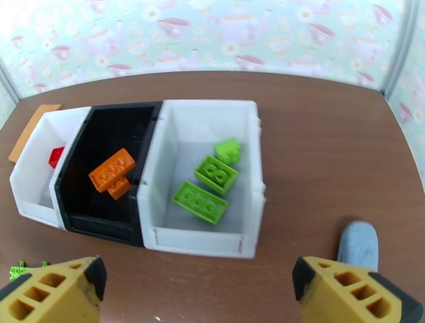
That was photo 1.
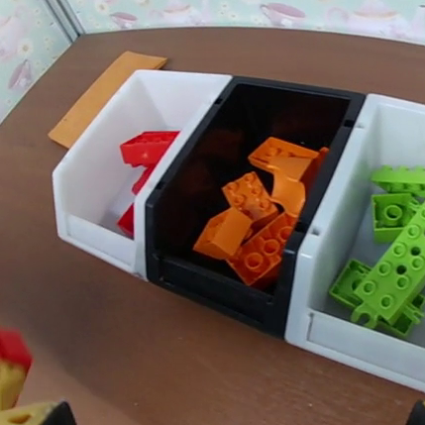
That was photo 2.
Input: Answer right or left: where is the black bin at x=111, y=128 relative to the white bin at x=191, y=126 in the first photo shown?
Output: left
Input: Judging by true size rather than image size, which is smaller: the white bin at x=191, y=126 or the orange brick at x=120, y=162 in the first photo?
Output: the orange brick
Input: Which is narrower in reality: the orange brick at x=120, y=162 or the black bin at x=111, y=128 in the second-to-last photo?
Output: the orange brick
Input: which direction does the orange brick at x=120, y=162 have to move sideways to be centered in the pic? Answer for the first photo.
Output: right
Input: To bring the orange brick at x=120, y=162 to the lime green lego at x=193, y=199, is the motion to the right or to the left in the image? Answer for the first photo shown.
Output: right
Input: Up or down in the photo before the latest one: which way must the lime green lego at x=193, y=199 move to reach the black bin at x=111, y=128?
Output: up
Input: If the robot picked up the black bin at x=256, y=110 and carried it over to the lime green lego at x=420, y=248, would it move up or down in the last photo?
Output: down
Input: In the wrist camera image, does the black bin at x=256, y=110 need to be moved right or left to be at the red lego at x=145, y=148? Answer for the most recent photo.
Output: left
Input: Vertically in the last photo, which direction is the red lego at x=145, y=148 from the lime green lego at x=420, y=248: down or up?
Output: up
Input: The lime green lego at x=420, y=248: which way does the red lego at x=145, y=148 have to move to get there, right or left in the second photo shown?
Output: right
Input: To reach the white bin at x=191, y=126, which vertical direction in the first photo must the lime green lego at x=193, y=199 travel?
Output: up
